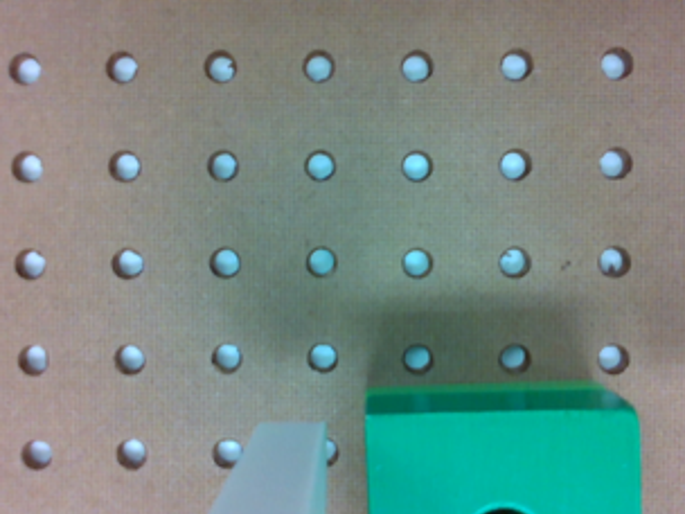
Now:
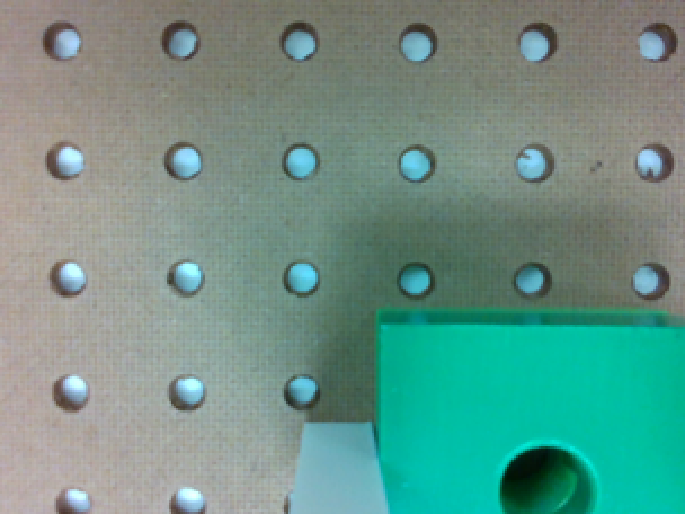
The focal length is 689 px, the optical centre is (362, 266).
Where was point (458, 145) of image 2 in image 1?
[451, 248]
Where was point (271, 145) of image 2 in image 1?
[297, 249]
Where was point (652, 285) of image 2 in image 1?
[614, 362]
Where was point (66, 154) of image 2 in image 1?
[128, 257]
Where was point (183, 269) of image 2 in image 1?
[224, 349]
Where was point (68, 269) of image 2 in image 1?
[130, 351]
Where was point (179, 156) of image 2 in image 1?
[221, 257]
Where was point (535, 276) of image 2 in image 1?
[517, 354]
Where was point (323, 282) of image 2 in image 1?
[340, 361]
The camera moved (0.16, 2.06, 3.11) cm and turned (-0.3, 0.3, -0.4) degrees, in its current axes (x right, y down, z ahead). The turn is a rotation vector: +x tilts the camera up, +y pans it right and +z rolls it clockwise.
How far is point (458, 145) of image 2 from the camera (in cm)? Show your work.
In image 1: (451, 248)
Lens distortion: small
Corrected for the turn = (451, 248) rotated by (0.3, -0.3, 0.4) degrees = (447, 245)
Shift in y = 245 - 145 = 100 px
Pixels from centre = 245 - 266 = -21 px
Depth = (focal length * move down - pixels from centre * move ahead) / shift = (689 * 2.06 - (-21) * 3.11) / 100 = (1419.34 - (-65.31)) / 100 = 1484.65 / 100 = 14.8 cm
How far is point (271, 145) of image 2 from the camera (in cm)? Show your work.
In image 1: (297, 249)
Lens distortion: small
Corrected for the turn = (297, 249) rotated by (0.3, -0.3, 0.4) degrees = (293, 245)
Shift in y = 245 - 145 = 100 px
Pixels from centre = 245 - 266 = -21 px
Depth = (focal length * move down - pixels from centre * move ahead) / shift = (689 * 2.06 - (-21) * 3.11) / 100 = (1419.34 - (-65.31)) / 100 = 1484.65 / 100 = 14.8 cm
